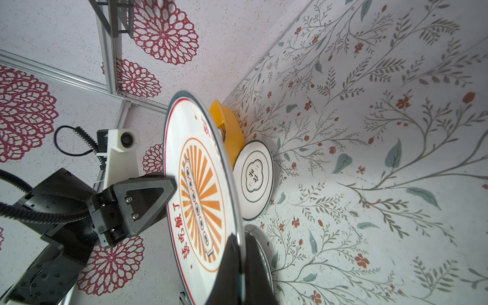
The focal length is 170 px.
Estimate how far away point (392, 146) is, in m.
0.203
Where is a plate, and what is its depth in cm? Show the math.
Pixel: (253, 167)
Edge pixels: (249, 142), (259, 214)
Size in pixels = sqrt((259 - 249)**2 + (214 - 142)**2) = 73 px
Physical size ~ 17.3 cm
Distance from the camera = focal length * physical size / size in pixels = 170 * 17.3 / 73 = 40.3 cm
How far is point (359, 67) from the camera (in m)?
0.257
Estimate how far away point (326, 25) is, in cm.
32.8
